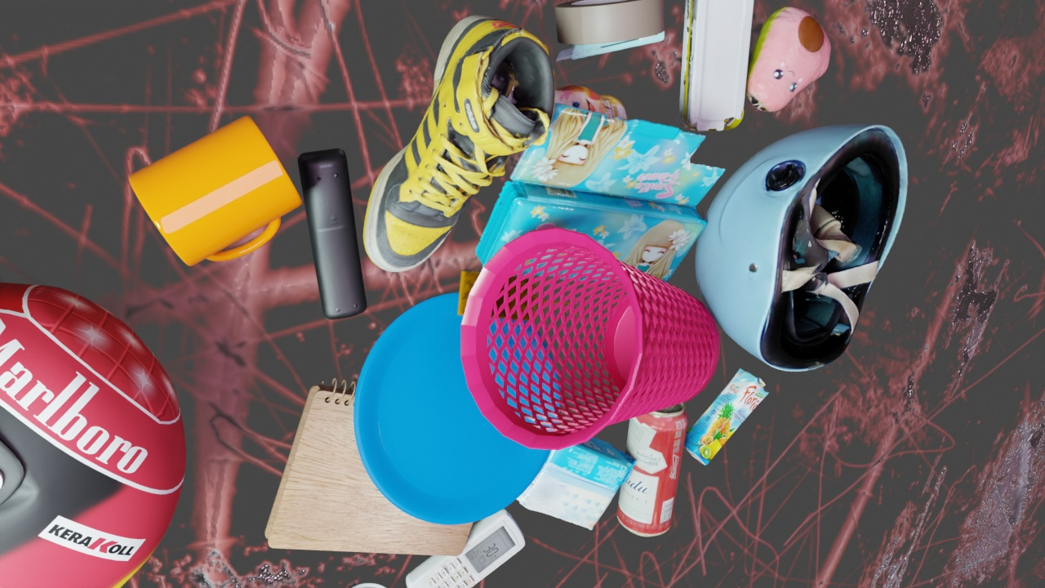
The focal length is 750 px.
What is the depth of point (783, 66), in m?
0.761
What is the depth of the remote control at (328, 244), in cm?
64.9
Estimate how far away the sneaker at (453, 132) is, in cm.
62.2
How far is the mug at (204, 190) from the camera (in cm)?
58.0
